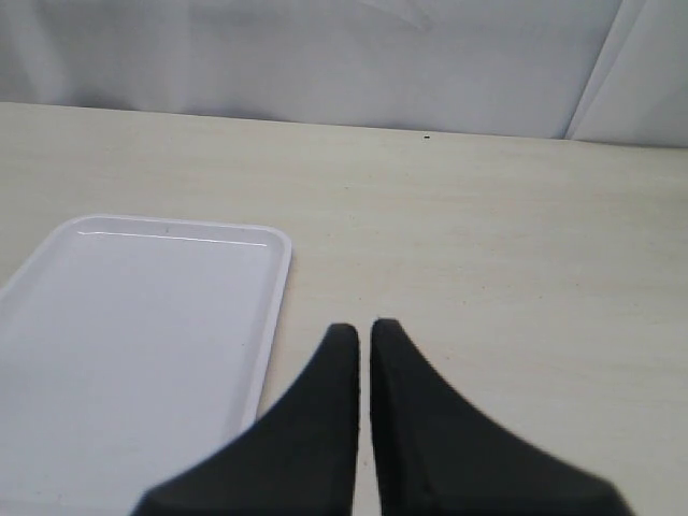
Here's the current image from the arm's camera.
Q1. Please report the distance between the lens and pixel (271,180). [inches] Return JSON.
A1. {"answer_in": 21.8}

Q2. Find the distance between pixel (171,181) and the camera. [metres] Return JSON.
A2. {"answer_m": 0.540}

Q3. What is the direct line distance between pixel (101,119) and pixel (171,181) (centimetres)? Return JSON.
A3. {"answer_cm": 18.3}

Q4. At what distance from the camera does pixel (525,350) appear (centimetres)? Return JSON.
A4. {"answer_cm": 37.5}

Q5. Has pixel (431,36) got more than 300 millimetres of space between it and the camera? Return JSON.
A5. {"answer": true}

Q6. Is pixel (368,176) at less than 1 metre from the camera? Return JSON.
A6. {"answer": true}

